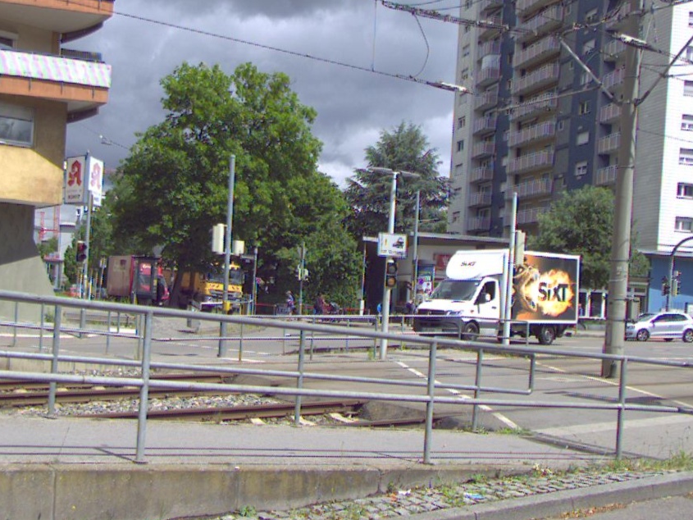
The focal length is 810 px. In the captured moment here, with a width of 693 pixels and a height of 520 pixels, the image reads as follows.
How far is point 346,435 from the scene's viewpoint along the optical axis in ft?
22.8

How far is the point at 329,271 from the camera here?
64.2 meters

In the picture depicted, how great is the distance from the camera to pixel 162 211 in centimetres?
3253

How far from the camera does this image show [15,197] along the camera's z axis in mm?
26124

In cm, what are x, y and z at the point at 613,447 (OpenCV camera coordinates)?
(240, 166, 787)

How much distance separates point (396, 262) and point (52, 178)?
143 ft

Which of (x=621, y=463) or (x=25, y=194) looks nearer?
(x=621, y=463)

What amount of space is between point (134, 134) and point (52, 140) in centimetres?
801

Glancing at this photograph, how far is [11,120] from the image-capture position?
26.3 metres

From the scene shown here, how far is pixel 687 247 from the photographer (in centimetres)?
6882

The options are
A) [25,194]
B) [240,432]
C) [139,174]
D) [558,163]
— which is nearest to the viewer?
[240,432]

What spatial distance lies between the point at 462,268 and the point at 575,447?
824 inches

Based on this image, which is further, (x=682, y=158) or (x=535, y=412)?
(x=682, y=158)

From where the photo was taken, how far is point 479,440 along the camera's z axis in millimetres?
7731

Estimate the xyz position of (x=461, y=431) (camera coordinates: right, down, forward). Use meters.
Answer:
(1.11, 1.65, 8.27)

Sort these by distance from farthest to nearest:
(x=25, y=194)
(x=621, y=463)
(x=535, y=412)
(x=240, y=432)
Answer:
(x=25, y=194), (x=535, y=412), (x=621, y=463), (x=240, y=432)

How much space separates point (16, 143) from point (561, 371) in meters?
18.0

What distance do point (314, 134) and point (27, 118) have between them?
1378 centimetres

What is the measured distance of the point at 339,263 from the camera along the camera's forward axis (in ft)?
210

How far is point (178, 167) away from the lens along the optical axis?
3235 cm

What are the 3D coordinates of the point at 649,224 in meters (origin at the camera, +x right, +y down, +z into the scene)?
(25.04, -2.79, 73.83)

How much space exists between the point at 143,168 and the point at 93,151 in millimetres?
6529

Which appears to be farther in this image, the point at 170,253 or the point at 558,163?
the point at 558,163
